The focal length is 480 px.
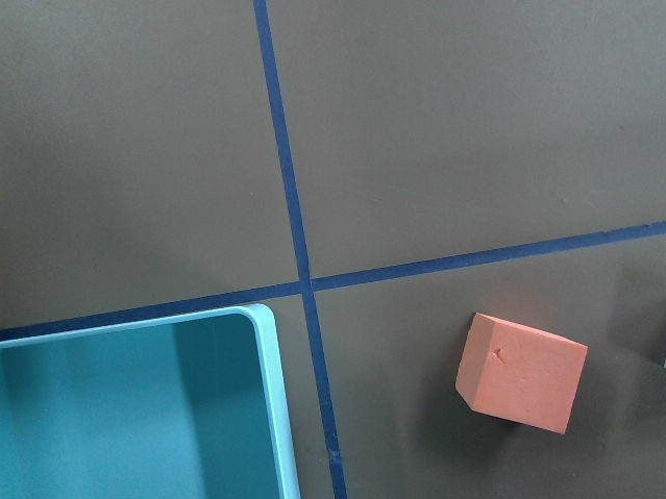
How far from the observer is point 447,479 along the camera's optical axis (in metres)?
0.38

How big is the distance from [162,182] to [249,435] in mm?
210

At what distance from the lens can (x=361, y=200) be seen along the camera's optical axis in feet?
1.24

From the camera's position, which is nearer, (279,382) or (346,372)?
(279,382)

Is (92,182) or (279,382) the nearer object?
(279,382)

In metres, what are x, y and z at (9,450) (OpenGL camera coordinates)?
(-0.257, -0.160, -0.381)

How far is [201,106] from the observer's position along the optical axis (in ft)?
1.25

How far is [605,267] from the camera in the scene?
1.222 feet

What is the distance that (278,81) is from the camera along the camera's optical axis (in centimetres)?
38.0

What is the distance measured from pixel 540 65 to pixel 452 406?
0.895ft

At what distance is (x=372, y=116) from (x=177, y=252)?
18.6 centimetres

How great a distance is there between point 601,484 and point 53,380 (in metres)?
0.44

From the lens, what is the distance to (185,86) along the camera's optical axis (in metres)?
0.38

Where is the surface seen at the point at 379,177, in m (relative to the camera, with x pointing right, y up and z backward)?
(0.036, 0.056, -0.378)

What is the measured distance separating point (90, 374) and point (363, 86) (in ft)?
1.02

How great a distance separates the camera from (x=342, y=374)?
1.243ft

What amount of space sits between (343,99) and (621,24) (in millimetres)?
221

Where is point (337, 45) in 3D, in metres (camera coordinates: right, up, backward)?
(0.003, 0.159, -0.378)

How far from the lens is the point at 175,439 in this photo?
38.0 centimetres

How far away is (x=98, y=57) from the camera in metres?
0.38

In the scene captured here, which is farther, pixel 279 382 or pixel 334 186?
pixel 334 186
